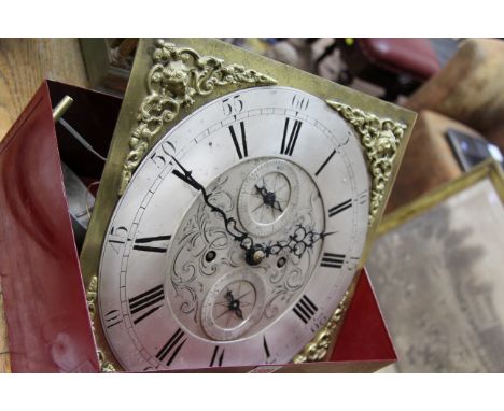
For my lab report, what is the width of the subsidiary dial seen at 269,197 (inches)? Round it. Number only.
3
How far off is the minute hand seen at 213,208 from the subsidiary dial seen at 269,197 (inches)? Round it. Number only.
2
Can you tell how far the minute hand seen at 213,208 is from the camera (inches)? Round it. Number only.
26
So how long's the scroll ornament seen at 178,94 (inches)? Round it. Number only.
5
